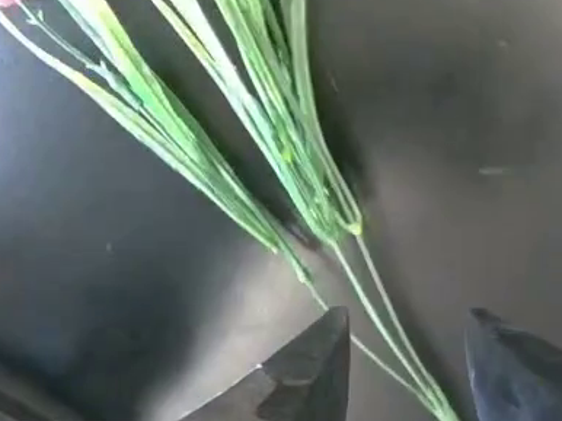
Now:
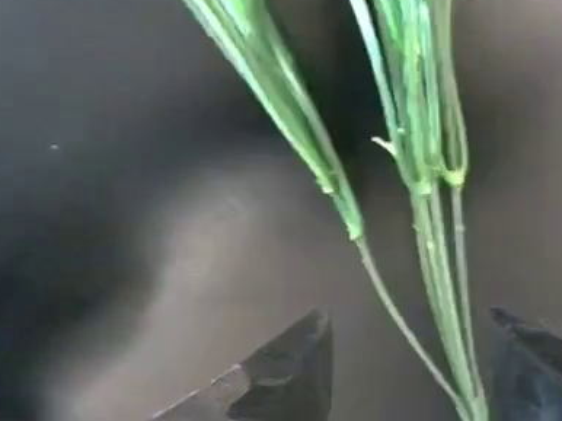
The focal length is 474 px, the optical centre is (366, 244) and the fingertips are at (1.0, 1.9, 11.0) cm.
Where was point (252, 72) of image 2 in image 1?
[204, 184]
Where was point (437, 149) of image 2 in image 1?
[330, 209]
